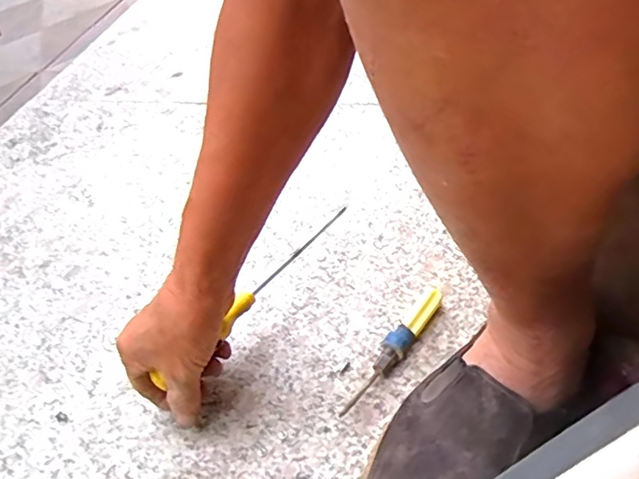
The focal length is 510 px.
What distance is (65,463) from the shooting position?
39.7 centimetres

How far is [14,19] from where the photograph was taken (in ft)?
4.535

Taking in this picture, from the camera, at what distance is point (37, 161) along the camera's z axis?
0.696 meters

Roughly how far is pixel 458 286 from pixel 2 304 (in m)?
0.458

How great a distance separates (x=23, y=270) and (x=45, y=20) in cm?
113.9

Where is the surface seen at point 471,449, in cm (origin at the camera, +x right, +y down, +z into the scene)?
(9.9, 13.7, 33.0)

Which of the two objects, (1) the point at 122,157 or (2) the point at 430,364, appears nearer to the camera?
(2) the point at 430,364

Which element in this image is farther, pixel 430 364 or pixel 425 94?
pixel 430 364

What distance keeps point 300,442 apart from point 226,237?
0.580 feet

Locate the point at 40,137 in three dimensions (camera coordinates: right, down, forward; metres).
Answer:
(-0.403, -0.147, 0.733)

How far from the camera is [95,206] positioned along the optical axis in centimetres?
61.7

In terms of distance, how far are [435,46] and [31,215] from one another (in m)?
0.609

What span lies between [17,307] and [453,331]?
16.88 inches

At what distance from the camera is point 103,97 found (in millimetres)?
813

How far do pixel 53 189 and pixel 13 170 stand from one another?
7.6 centimetres

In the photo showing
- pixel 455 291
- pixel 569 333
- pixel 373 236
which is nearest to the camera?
pixel 569 333

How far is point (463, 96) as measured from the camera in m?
0.153

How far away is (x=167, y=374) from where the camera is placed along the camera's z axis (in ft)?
1.194

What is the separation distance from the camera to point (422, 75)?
0.150 meters

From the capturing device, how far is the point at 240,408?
1.386 ft

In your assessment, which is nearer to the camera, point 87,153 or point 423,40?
point 423,40

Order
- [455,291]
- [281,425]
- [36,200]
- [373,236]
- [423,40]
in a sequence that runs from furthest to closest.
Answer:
1. [36,200]
2. [373,236]
3. [455,291]
4. [281,425]
5. [423,40]

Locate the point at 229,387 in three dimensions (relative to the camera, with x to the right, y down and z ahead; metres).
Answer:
(-0.078, 0.127, 0.436)
